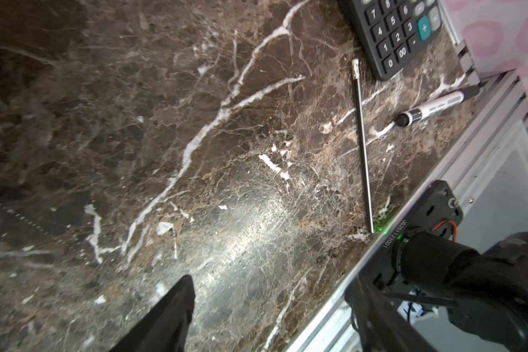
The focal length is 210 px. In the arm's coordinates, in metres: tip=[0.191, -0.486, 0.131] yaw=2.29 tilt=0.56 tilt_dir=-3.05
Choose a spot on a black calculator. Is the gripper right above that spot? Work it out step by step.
Black calculator: at (391, 11)
Spot straight below the gripper: (231, 220)
Offset right in the picture ≈ 0.164 m
Offset up in the picture ≈ 0.204 m
Picture right, in the arm's axes = (cos(yaw), sin(yaw)) = (cos(2.29), sin(2.29)) = (-0.659, 0.752)
Picture up, in the arm's axes = (-sin(yaw), cos(yaw)) = (-0.752, -0.659)
Move = offset right × picture right + offset up × picture up = 0.164 × (-0.659, 0.752) + 0.204 × (-0.752, -0.659) = (-0.261, -0.011) m
Target = tip + move = (0.191, -0.486) + (-0.261, -0.011) = (-0.070, -0.497) m
Distance to move = √((-0.261)² + (-0.011)²) = 0.261 m
Lined up (within 0.02 m)? 0.261 ≥ 0.02, so no
